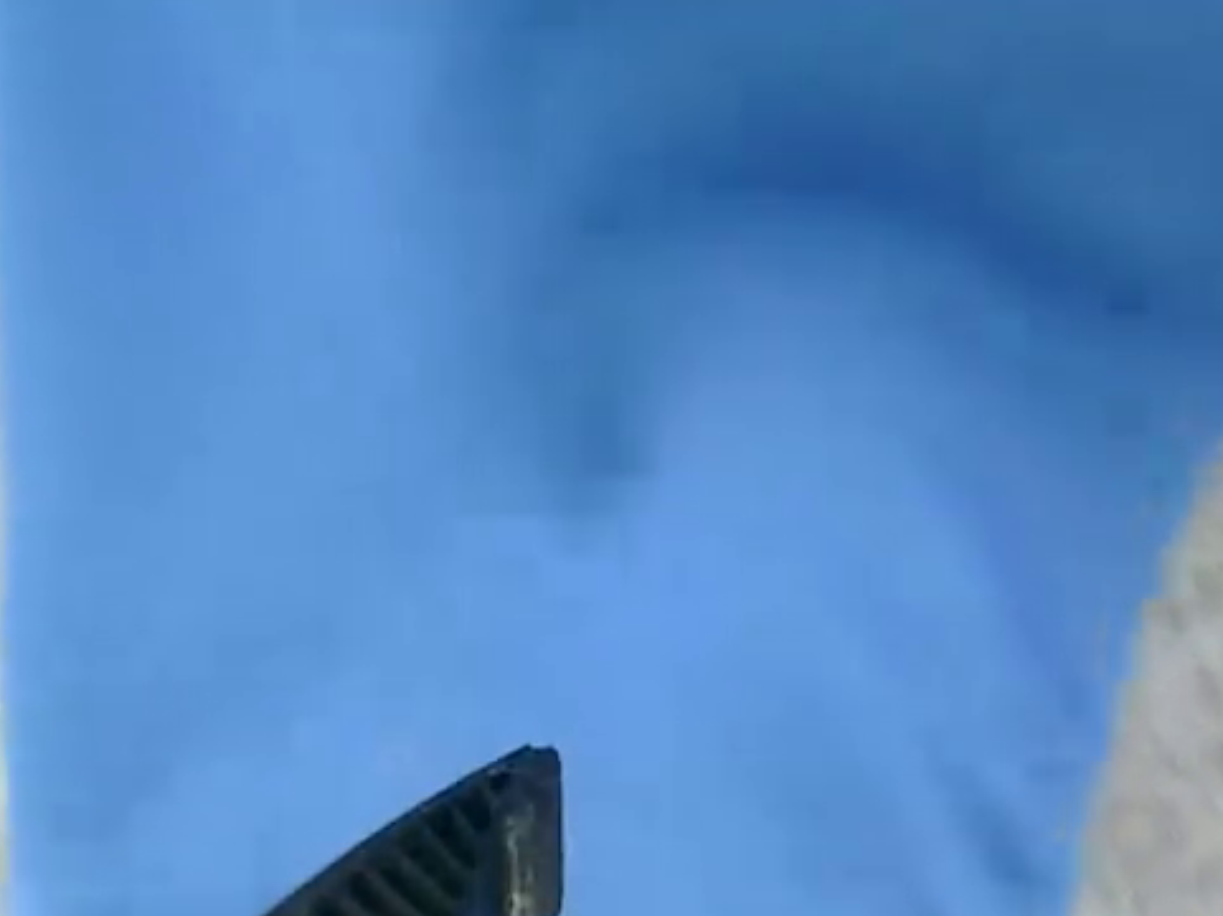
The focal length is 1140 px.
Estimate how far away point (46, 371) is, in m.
0.162
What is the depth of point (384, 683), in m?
0.180
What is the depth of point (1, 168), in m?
0.151
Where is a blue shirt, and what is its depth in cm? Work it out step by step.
Pixel: (645, 371)
Edges: (3, 598), (1140, 598)
Apparent size = 1140 - 3 = 1137 px
Physical size ≈ 17.2 cm
Distance from the camera = focal length * physical size / apparent size = 1140 * 17.2 / 1137 = 17.2 cm
